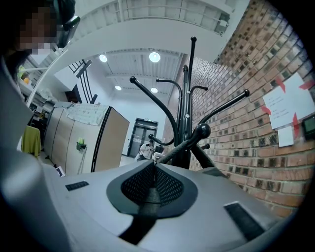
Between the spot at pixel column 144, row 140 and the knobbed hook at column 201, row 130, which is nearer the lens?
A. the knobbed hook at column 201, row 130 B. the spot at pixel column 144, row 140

A.

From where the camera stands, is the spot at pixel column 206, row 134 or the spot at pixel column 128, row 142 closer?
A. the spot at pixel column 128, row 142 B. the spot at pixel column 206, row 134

B.

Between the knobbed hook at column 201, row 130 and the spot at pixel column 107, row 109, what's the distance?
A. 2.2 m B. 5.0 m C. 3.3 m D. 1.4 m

D.

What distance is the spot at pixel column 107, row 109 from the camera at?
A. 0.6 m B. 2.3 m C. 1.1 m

C.

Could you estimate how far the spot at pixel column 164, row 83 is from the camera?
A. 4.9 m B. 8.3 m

A.

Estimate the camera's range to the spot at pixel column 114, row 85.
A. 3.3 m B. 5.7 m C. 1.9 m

B.

